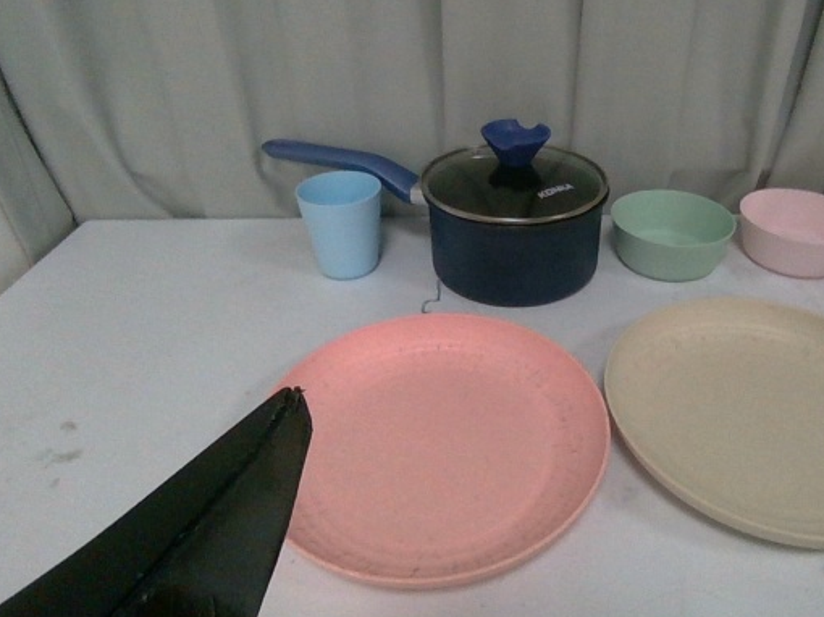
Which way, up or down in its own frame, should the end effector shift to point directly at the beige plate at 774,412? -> Down
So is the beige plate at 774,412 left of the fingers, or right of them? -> Right
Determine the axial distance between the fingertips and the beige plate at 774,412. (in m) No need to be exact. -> 0.26 meters
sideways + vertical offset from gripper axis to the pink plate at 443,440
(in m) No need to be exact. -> 0.05 meters left and 0.26 meters down
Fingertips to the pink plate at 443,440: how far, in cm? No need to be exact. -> 35 centimeters
